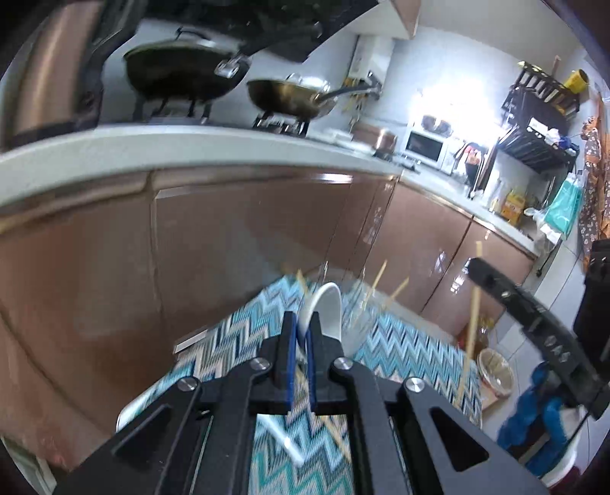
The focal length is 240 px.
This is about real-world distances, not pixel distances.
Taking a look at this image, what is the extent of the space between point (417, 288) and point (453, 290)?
21.8 cm

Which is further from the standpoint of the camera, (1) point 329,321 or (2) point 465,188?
(2) point 465,188

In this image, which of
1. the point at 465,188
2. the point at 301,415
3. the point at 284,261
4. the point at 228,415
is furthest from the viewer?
the point at 465,188

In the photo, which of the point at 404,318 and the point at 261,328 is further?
the point at 404,318

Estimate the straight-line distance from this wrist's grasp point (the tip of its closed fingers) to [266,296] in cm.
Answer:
41.0

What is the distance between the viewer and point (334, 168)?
0.551 metres

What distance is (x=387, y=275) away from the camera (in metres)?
1.306

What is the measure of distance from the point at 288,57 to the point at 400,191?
0.886 metres

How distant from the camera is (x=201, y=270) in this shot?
0.364 m

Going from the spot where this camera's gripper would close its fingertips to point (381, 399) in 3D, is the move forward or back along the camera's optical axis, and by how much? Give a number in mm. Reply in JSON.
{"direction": "back", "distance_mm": 71}

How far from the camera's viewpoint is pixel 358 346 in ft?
1.348

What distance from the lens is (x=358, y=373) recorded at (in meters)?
0.073

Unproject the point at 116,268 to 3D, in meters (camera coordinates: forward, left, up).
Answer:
(0.230, 0.236, -0.015)

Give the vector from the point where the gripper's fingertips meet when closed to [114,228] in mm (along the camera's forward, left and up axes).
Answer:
(78, 219, 67)

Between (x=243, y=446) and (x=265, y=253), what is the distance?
459mm

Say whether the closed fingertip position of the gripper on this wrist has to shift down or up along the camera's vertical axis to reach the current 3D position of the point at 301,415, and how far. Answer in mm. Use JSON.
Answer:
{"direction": "down", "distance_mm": 213}

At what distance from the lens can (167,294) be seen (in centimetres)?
32.4

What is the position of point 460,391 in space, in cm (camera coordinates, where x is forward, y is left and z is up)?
(37.5, -36.2, -30.9)

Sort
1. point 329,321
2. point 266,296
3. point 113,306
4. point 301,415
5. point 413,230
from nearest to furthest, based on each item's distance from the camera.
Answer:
point 329,321, point 113,306, point 301,415, point 266,296, point 413,230

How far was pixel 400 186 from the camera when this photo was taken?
1.118 meters

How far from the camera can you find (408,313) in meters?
1.282

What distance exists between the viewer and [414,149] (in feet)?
4.736

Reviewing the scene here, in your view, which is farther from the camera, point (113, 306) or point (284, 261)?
point (284, 261)

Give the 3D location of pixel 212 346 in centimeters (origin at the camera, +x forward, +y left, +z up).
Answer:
(36.8, 15.6, -15.8)

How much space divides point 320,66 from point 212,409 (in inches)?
58.04

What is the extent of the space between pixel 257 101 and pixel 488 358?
1.436m

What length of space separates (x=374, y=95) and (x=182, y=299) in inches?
69.47
